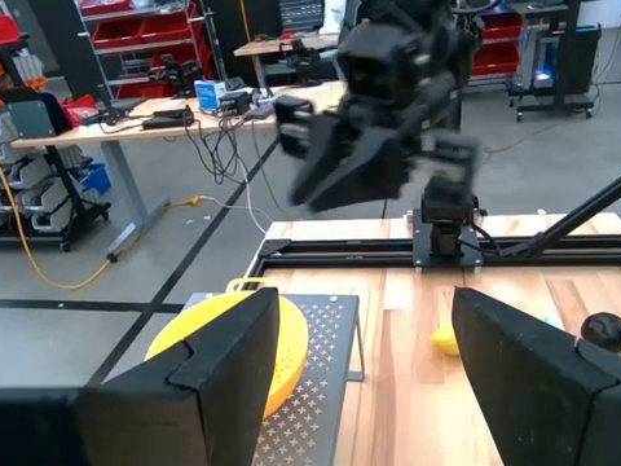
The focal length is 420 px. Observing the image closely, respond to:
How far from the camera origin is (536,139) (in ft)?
10.767

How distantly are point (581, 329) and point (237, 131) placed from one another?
5.806 feet

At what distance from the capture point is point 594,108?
366.3 centimetres

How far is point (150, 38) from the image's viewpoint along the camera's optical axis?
454.0 cm

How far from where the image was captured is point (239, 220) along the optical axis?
2855mm

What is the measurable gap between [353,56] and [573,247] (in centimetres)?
65.5

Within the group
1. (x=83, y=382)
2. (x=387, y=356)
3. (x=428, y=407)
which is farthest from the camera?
(x=83, y=382)

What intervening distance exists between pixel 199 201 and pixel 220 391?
3245 millimetres

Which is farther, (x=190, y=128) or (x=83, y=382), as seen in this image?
(x=190, y=128)

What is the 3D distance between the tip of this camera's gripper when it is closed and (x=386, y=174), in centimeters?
21.7

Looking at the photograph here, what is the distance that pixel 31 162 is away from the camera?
2.671 m

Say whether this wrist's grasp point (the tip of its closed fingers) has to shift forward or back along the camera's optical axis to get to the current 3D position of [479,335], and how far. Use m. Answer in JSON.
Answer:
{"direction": "back", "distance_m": 0.020}

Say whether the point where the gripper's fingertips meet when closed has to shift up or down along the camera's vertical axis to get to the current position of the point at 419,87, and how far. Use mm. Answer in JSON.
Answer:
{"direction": "up", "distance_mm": 137}

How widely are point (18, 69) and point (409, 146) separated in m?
2.983

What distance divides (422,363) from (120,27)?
522.2 centimetres

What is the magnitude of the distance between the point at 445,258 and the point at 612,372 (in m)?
0.742

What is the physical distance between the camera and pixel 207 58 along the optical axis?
4.691 m

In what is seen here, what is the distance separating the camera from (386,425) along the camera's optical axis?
0.528 meters

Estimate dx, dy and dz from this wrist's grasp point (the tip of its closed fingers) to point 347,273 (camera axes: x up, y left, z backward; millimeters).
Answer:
(-59, -57, -702)

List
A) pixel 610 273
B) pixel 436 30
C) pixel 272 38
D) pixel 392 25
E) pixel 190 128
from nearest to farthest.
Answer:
pixel 392 25 → pixel 436 30 → pixel 610 273 → pixel 190 128 → pixel 272 38

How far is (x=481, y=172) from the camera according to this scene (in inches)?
114.95

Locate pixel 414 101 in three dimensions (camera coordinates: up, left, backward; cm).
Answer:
(10.4, -8.3, -32.9)

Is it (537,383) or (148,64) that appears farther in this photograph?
(148,64)

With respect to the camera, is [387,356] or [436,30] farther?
[387,356]

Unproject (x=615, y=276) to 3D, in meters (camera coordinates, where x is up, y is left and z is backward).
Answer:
(-0.074, -0.522, -0.685)

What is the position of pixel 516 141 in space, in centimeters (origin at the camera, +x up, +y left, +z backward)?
(73.5, -166.3, -328.9)

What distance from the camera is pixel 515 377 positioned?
7.5 cm
